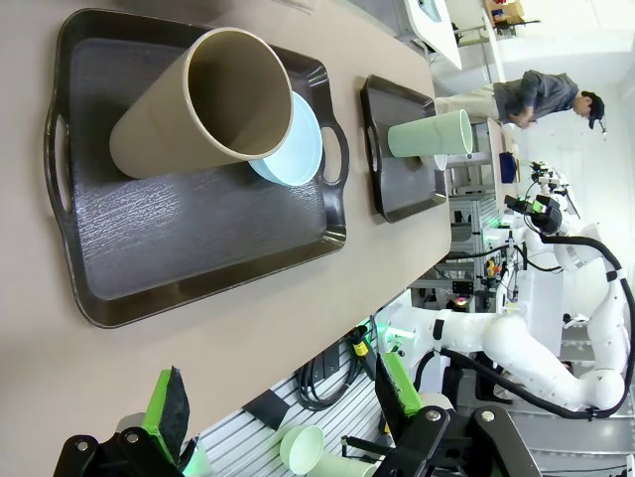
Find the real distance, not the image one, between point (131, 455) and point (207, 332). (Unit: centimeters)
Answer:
30.5 cm
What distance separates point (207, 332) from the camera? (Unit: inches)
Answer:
14.9 in
